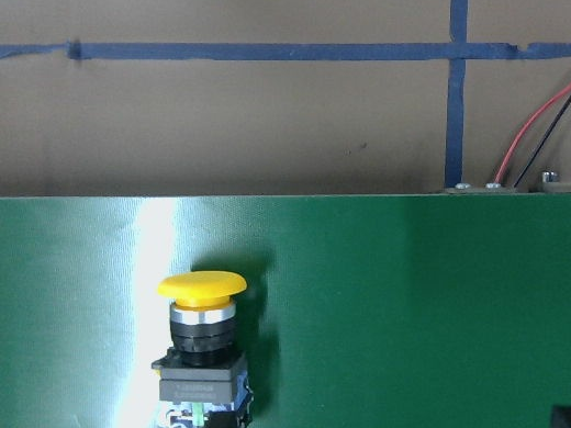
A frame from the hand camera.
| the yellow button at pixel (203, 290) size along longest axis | 3.8 cm. |
